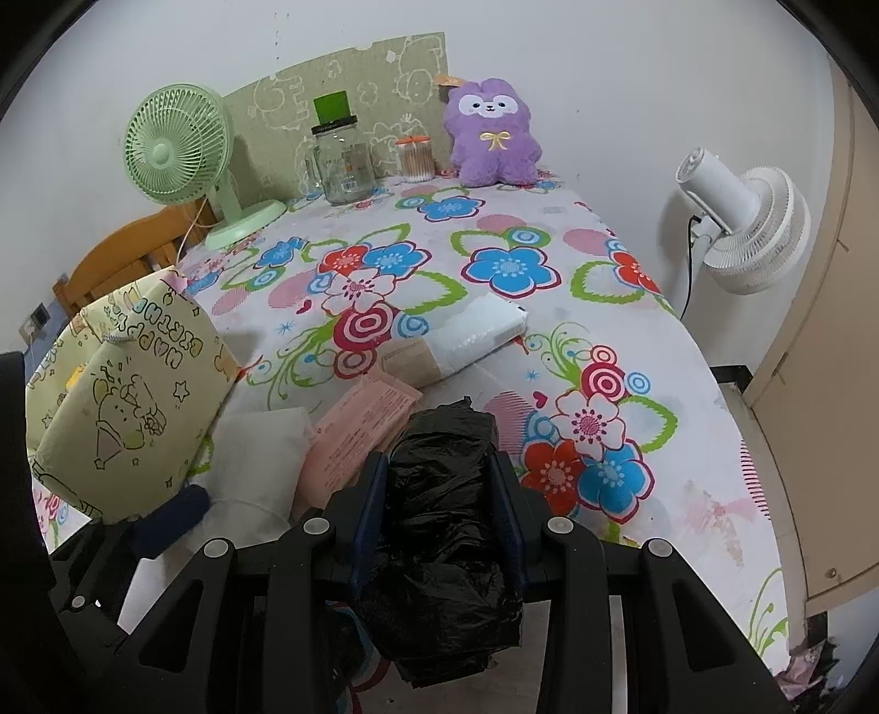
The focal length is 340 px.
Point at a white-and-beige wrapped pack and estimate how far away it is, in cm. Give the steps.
Pixel: (473, 335)
Opposite edges: (389, 373), (520, 308)
Apparent size = √((520 − 389)² + (373 − 308)²) = 146 px
Physical size ≈ 8.7 cm
Depth = focal length × physical size ÷ apparent size = 340 × 8.7 ÷ 146 = 20.3 cm
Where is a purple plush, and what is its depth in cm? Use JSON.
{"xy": [495, 135], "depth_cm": 39.6}
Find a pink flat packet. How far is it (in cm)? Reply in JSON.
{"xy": [363, 429], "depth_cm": 16.7}
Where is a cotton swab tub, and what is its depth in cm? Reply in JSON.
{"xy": [415, 160], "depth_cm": 47.2}
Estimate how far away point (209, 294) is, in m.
0.35
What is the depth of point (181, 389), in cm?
16.5
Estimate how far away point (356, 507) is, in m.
0.09
